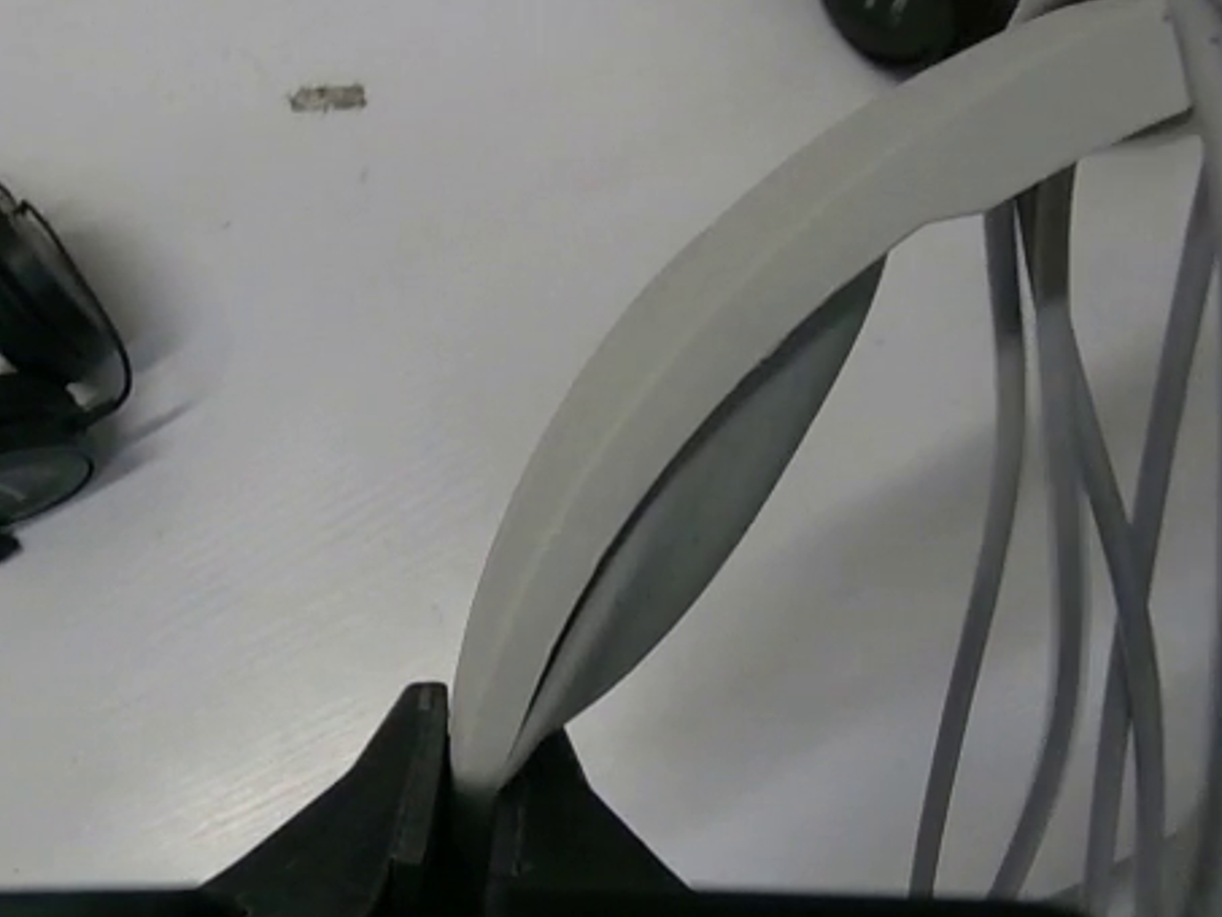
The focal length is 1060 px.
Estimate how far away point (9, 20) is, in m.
0.431
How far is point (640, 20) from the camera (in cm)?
39.9
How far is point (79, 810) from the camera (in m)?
0.394
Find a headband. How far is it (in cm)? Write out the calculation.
Position in the image: (745, 292)
Endpoints: (459, 661), (1110, 0)
Apparent size = √((1110 - 459)² + (661 - 0)²) = 928 px
True size ≈ 8.3 cm
Depth = focal length · true size / apparent size = 1060 · 8.3 / 928 = 9.5 cm
